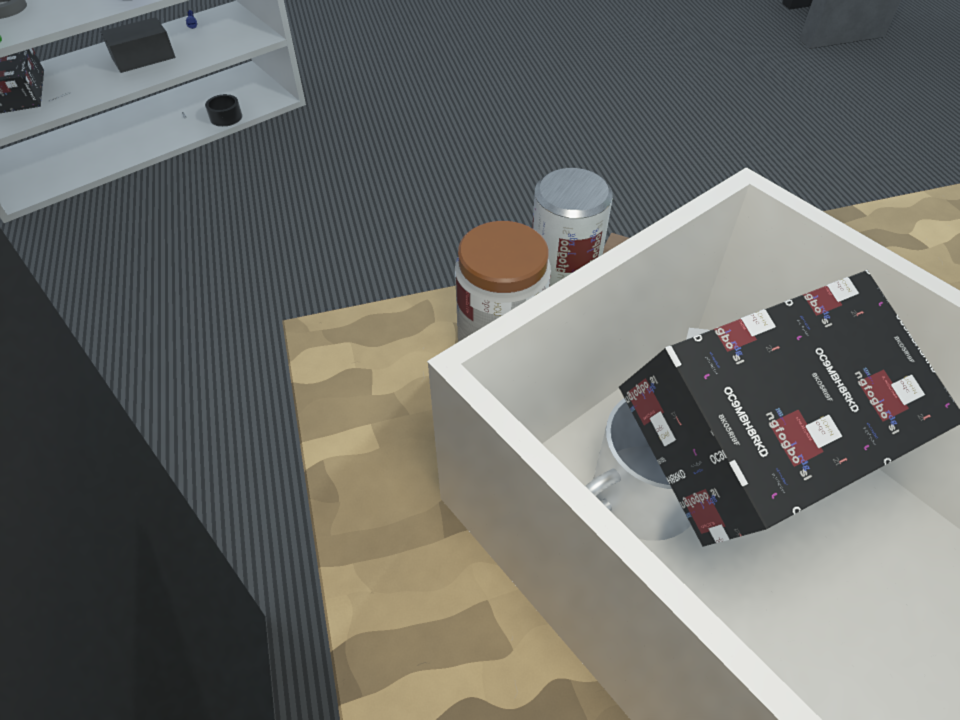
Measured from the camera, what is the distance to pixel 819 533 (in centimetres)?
52.8

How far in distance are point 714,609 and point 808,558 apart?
8.5 centimetres

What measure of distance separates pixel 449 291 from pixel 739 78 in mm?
1968

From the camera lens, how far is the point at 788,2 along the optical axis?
2.546m

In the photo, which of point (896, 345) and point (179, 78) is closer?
point (896, 345)

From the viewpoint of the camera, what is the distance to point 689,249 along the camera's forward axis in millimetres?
528

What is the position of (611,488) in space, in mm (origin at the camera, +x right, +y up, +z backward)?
(94, -92, -504)

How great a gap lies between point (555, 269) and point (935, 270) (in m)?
0.398

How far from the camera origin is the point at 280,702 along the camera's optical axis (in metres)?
1.100

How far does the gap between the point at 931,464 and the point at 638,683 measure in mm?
288

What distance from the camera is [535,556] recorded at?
1.444 ft

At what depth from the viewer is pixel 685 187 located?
1906mm

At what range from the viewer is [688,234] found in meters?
0.511

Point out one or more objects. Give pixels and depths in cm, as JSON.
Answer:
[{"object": "box", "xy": [787, 406], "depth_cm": 39.1}]

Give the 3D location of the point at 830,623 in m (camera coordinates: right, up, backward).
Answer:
(0.241, -0.181, -0.486)

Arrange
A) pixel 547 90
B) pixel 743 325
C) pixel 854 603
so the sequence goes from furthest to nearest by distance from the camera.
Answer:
pixel 547 90, pixel 854 603, pixel 743 325

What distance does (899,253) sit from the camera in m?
0.726

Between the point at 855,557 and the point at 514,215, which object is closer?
the point at 855,557
